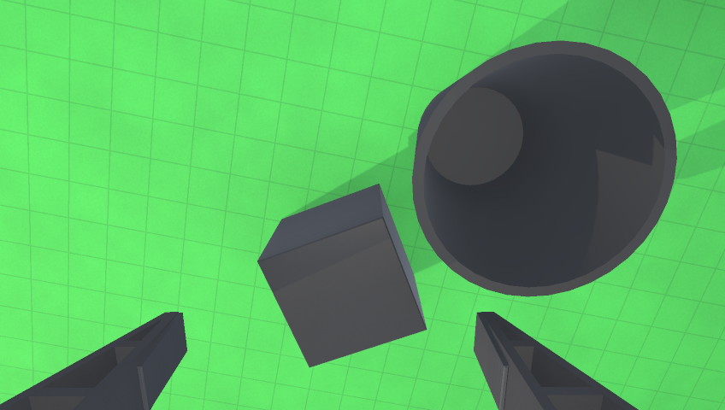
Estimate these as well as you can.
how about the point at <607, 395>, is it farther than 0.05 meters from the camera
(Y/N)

Y.

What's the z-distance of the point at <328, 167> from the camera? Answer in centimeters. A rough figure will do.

Around 20 centimeters.

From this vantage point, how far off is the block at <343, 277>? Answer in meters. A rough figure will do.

Roughly 0.16 meters.

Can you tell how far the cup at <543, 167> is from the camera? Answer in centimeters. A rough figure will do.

Roughly 17 centimeters from the viewpoint.

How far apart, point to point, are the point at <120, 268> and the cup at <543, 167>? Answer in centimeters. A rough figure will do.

~20 centimeters

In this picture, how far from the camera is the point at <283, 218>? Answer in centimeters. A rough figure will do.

Roughly 20 centimeters.

